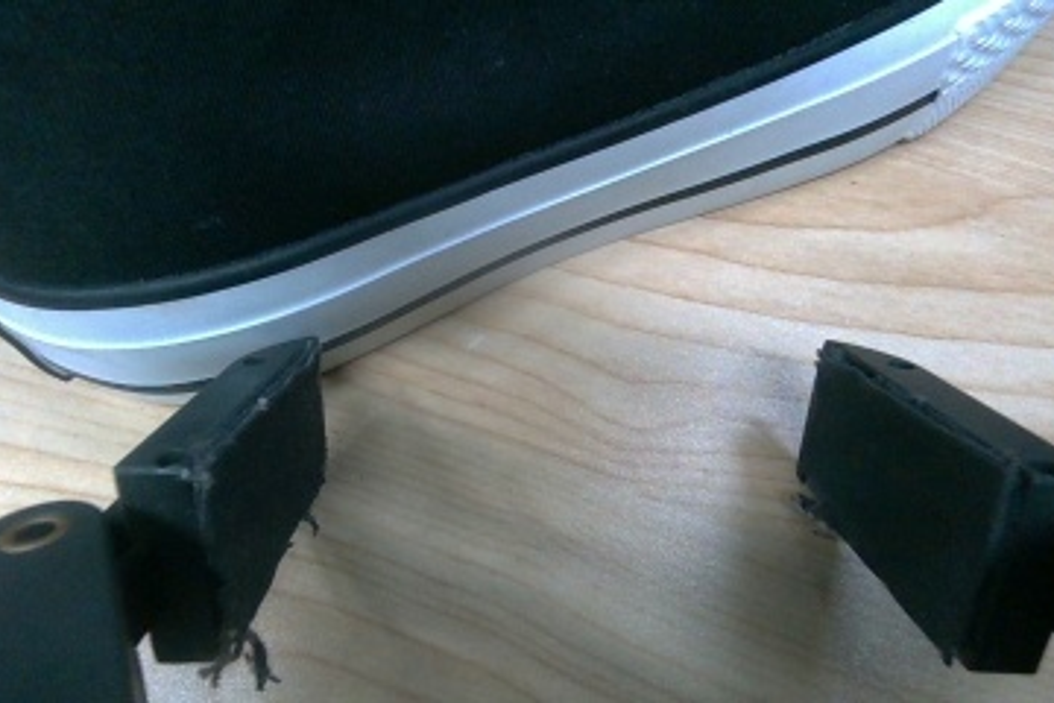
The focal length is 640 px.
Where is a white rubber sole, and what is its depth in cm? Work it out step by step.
Pixel: (873, 95)
Edges: (24, 348), (977, 92)
Apparent span = sqrt((977 - 24)^2 + (348 - 92)^2) = 987 px
Physical span ≈ 17.4 cm
Depth = focal length * physical span / apparent span = 640 * 17.4 / 987 = 11.3 cm
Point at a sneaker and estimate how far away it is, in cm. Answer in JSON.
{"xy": [197, 183], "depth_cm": 7.4}
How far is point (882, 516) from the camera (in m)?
0.076
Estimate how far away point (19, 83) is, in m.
0.062
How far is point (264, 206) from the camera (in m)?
0.079
